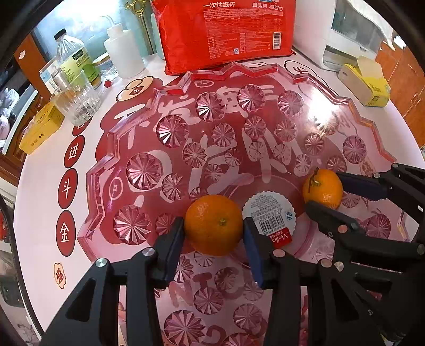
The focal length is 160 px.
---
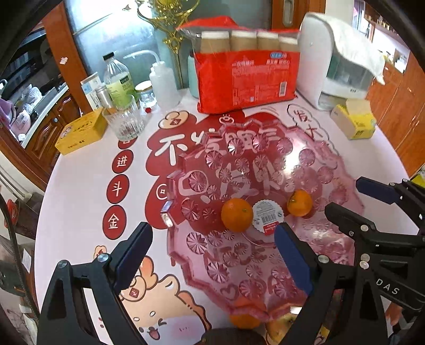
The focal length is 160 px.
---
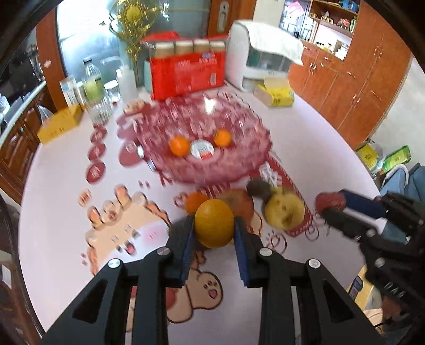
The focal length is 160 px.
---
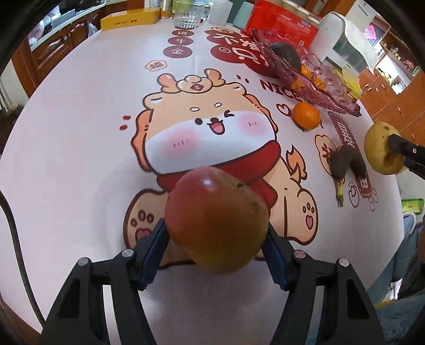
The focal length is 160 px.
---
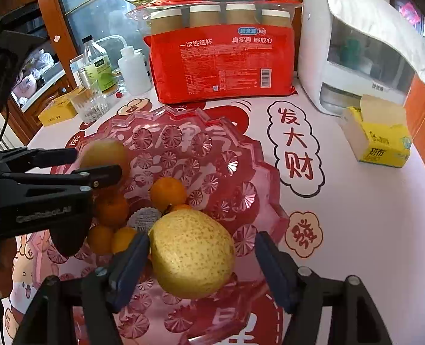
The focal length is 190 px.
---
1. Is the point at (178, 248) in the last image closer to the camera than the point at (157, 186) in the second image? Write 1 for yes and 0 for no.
1
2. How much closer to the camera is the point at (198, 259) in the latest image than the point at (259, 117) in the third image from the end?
38.6 centimeters.
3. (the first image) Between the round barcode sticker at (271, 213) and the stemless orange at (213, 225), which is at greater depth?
The round barcode sticker.
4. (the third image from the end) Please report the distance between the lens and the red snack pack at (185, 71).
Roughly 43.0 centimeters.
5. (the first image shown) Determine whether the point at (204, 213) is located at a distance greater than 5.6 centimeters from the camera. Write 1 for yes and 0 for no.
1
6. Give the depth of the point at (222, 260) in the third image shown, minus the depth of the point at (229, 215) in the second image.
3.9 centimeters.
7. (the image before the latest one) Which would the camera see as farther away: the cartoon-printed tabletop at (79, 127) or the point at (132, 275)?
The cartoon-printed tabletop at (79, 127).
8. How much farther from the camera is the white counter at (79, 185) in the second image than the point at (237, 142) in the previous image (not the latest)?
11.4 centimeters.
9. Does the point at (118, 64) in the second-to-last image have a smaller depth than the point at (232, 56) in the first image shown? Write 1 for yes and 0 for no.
1
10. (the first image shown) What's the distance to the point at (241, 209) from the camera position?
Roughly 14.6 centimeters.
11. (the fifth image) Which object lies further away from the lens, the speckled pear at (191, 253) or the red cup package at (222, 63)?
The red cup package.
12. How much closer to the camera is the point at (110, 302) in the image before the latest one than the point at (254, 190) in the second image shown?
17.0 centimeters.
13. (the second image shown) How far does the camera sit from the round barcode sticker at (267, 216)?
Roughly 23.2 centimeters.
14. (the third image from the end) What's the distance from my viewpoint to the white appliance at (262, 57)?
Roughly 45.0 centimeters.
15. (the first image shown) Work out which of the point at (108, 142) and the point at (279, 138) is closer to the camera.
The point at (108, 142).
